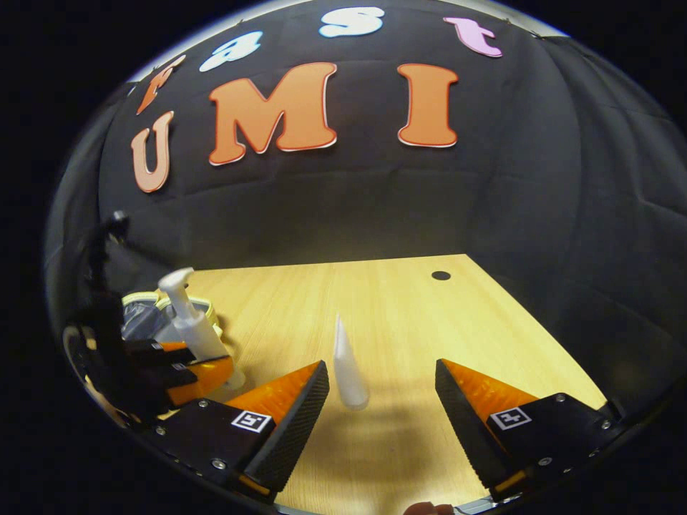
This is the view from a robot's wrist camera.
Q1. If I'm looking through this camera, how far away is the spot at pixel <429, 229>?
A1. Estimated at 67.2 centimeters.

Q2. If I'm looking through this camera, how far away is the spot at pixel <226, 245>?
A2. Estimated at 71.4 centimeters.

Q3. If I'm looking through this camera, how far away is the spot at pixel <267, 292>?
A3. Estimated at 61.6 centimeters.

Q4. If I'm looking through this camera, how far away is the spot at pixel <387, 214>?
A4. Estimated at 64.8 centimeters.

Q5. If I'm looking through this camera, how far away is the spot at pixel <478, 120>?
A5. Estimated at 46.2 centimeters.

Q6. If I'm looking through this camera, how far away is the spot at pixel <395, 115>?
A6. Estimated at 47.9 centimeters.

